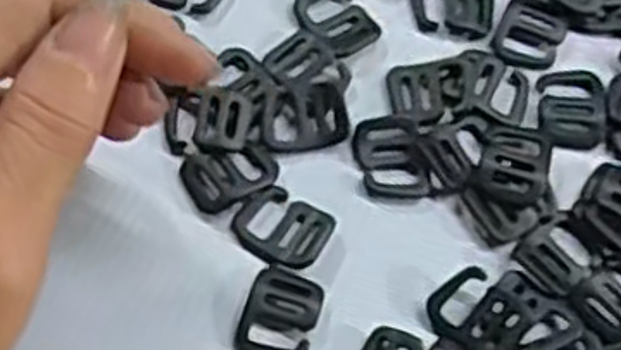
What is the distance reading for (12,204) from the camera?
197 millimetres

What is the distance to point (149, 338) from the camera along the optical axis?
0.255 m

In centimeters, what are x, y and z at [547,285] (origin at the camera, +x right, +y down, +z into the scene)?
(5.9, 2.8, 27.5)

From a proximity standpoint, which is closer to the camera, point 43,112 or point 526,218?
point 43,112

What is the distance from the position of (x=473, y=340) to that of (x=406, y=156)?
0.172 feet

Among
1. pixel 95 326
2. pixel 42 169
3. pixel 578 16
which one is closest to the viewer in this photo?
pixel 42 169

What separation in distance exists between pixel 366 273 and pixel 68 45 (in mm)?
101

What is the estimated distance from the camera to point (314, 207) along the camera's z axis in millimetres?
278

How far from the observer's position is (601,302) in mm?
275

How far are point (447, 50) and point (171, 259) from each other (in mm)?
99

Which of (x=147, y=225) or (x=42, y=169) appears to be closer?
(x=42, y=169)

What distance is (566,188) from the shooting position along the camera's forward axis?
11.34 inches

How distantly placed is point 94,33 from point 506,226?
4.87 inches

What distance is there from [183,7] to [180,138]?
41 mm

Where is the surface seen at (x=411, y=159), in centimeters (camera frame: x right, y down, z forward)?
(2.6, -0.4, 28.6)

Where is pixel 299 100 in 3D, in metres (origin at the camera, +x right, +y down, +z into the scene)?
(-0.003, -0.020, 0.287)

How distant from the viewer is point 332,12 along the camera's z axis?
11.96 inches

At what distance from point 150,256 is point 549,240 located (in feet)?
0.335

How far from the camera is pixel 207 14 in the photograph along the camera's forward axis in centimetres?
29.9

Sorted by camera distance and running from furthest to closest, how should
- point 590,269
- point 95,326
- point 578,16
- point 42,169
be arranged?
point 578,16 → point 590,269 → point 95,326 → point 42,169

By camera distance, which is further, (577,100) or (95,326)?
(577,100)

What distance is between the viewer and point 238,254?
0.888ft

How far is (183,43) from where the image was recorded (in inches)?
9.04
